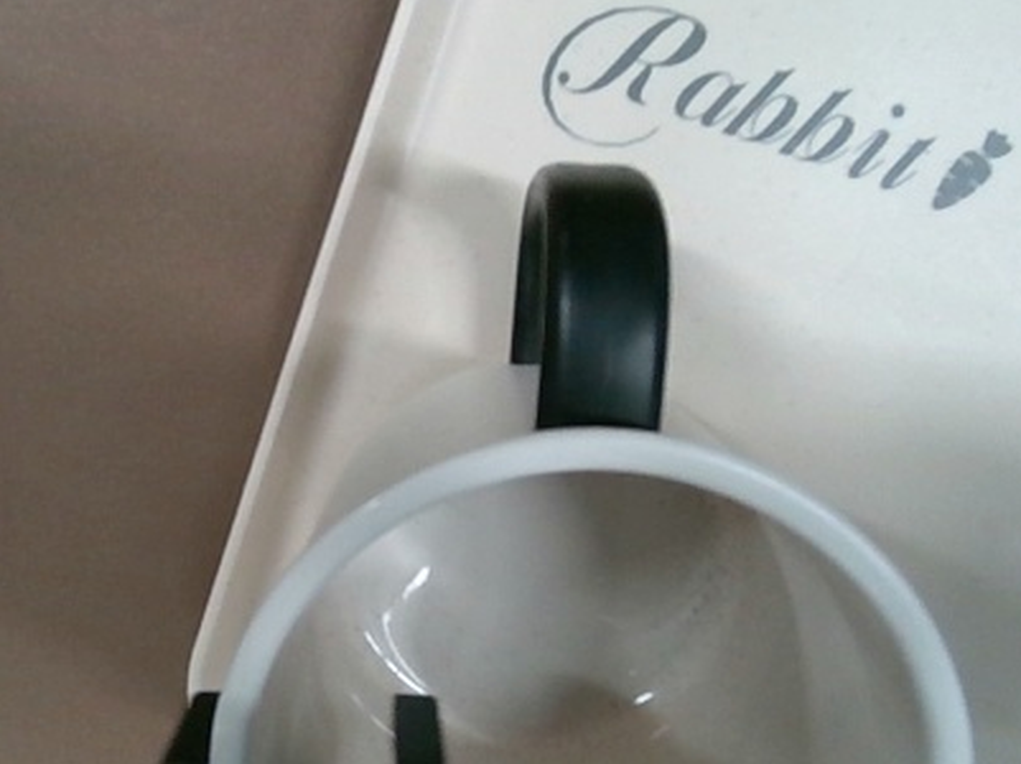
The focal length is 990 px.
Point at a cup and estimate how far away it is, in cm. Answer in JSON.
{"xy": [660, 643], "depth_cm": 20.8}
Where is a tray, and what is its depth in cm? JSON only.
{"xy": [882, 57], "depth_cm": 18.2}
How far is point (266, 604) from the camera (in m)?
0.121
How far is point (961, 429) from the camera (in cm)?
19.6
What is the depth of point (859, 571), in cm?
11.4
